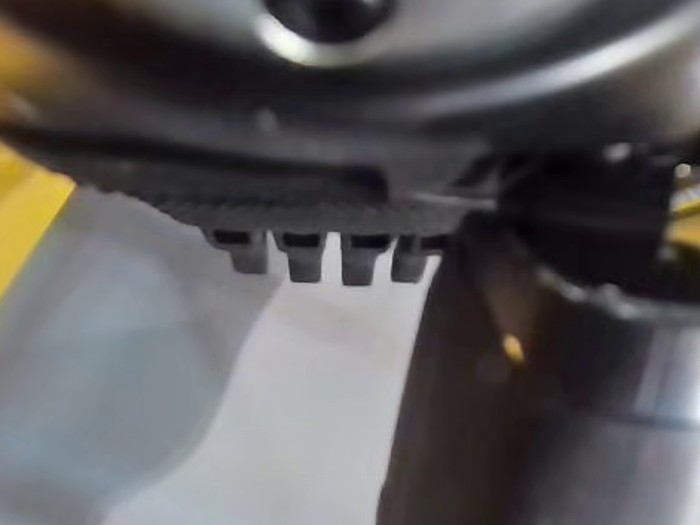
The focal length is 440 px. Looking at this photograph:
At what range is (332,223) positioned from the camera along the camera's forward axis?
0.252ft

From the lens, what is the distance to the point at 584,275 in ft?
0.16

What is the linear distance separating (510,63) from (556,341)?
2.8 cm

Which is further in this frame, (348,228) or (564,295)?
(348,228)

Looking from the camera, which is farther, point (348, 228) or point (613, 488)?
point (348, 228)

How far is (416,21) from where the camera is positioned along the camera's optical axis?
4.6cm

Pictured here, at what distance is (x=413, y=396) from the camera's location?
0.07 metres

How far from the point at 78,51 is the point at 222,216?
0.102 feet

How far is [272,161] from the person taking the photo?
52mm

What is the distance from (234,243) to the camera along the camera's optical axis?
0.378ft

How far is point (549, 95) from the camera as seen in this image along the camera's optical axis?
4.8 centimetres

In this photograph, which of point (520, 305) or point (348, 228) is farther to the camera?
point (348, 228)

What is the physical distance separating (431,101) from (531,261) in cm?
2.0

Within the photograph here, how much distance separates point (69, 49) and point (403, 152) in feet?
0.11

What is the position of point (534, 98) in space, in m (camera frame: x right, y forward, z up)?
(0.019, 0.049, 0.016)

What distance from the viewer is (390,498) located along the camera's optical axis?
6.7 centimetres

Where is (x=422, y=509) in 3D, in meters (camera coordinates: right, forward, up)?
(0.010, 0.059, -0.035)

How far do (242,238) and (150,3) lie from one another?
7.2cm

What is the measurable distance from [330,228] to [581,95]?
0.140 feet

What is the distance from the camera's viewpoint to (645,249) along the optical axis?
0.05 m

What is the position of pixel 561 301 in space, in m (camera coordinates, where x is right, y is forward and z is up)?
(0.022, 0.046, -0.004)
